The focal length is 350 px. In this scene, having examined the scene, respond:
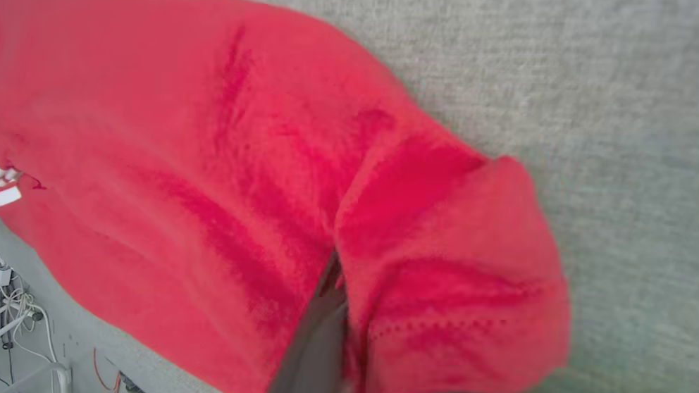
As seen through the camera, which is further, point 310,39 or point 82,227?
point 82,227

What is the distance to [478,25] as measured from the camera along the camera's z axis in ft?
0.250

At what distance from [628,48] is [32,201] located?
27.5 cm

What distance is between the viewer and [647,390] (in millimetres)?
67

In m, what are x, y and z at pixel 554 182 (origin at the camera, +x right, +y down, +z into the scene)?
(0.043, -0.003, 0.072)

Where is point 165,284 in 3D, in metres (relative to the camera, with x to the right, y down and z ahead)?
(-0.082, 0.040, 0.154)

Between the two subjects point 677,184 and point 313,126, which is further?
point 313,126

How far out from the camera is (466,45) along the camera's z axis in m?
0.078

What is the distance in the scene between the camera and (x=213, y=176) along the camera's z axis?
11.5 centimetres

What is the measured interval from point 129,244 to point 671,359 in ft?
0.626

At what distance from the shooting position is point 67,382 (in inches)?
48.14

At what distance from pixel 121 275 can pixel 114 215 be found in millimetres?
31

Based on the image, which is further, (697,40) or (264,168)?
(264,168)

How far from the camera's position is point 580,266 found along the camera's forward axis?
0.071m

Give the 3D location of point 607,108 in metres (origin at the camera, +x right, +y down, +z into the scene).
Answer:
(0.050, -0.017, 0.066)

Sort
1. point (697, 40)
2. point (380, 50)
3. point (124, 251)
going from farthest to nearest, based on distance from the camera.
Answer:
point (124, 251), point (380, 50), point (697, 40)

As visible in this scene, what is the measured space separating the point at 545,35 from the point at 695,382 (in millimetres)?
76

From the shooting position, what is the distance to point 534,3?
0.231 ft

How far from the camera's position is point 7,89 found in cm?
18.9

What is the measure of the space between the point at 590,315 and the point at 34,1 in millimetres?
270

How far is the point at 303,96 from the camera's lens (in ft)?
0.313

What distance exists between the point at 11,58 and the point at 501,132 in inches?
10.12

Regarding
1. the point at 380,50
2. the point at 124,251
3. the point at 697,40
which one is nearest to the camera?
the point at 697,40
